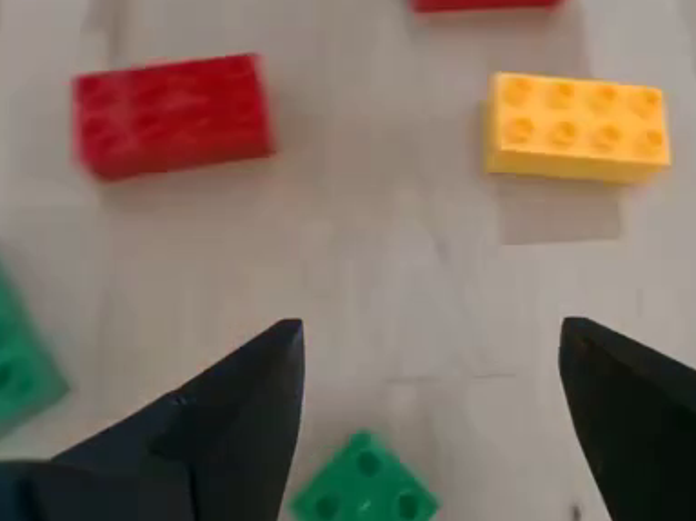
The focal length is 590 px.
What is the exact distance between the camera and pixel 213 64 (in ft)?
0.66

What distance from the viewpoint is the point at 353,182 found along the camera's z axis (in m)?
0.21

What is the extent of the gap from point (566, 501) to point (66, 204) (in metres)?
0.19

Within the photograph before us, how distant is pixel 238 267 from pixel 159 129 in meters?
0.05

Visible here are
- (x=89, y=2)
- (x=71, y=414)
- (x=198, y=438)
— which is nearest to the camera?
(x=198, y=438)

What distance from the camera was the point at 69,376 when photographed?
0.624ft

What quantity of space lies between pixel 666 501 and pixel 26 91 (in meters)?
0.23

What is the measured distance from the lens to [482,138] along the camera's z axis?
22.1cm

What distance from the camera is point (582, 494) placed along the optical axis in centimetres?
18.7

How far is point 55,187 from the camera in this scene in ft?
0.68

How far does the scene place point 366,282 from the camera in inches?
8.00

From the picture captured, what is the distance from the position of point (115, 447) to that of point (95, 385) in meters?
0.14

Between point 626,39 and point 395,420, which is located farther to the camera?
point 626,39

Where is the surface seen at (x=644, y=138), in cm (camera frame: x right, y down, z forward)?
(10.4, -4.3, 20.1)

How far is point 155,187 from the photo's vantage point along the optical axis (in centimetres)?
20.9

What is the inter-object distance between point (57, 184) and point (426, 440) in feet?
0.50

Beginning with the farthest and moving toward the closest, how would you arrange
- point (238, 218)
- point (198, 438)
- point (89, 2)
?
point (89, 2) > point (238, 218) > point (198, 438)

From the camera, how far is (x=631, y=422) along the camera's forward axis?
0.08 m

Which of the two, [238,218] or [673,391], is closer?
[673,391]

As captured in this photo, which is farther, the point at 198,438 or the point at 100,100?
the point at 100,100

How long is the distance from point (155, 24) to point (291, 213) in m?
0.09

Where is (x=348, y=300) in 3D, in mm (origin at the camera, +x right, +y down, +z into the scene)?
(0, 13, 201)

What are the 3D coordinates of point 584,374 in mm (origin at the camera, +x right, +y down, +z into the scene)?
(38, 18, 94)
